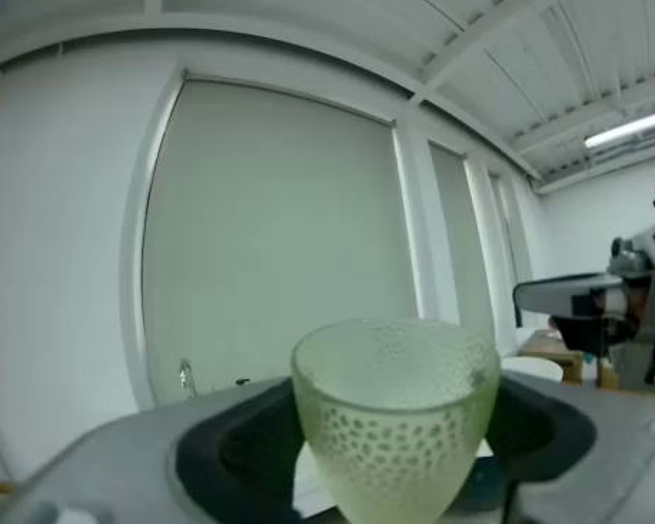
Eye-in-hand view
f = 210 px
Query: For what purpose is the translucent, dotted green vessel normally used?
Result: Holding drinks
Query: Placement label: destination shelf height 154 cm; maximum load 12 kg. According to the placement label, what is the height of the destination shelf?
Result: 154 cm
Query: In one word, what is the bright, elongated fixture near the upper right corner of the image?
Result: Light
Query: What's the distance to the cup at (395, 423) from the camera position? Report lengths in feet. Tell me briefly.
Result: Close to 0.2 feet.
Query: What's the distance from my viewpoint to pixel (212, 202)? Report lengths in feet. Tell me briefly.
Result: Close to 4.0 feet.
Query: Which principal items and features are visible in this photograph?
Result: Cup, window blinds, ceiling light, faucet, white walls
